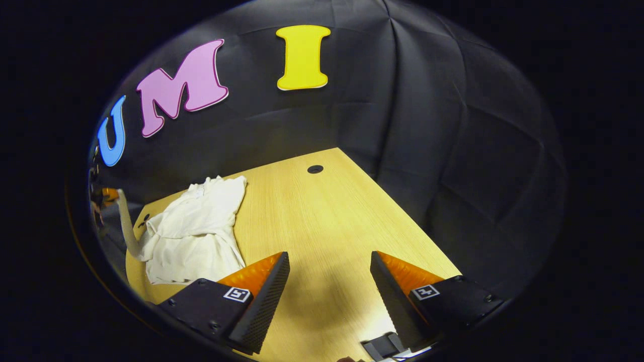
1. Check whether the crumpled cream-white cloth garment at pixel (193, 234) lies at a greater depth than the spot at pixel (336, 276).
Yes.
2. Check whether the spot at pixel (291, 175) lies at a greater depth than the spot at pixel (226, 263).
Yes.
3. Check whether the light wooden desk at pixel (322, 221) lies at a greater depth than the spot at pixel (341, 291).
Yes.
